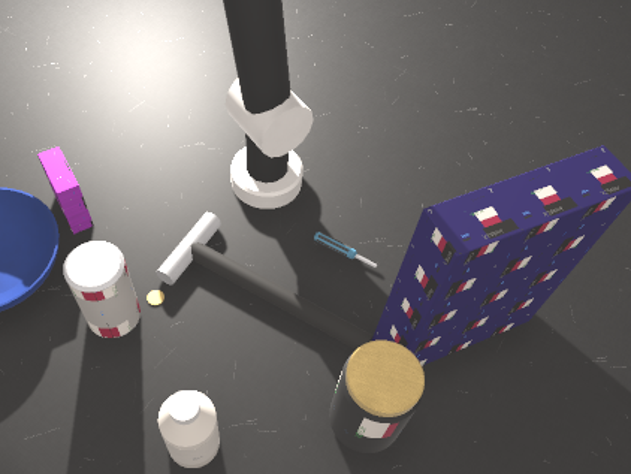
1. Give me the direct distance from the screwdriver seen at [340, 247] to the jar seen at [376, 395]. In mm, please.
Approx. 276 millimeters.
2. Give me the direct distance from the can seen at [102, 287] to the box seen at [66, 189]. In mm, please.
Approx. 179 millimeters.
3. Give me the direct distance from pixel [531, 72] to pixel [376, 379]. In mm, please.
Approx. 700 millimeters.
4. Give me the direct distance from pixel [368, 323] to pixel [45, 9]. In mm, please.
Approx. 808 millimeters.
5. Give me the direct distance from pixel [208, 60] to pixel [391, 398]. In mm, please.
Approx. 681 millimeters.
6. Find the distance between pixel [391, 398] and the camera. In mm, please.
Approx. 577 millimeters.
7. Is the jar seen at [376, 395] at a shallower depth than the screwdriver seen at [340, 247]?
Yep.
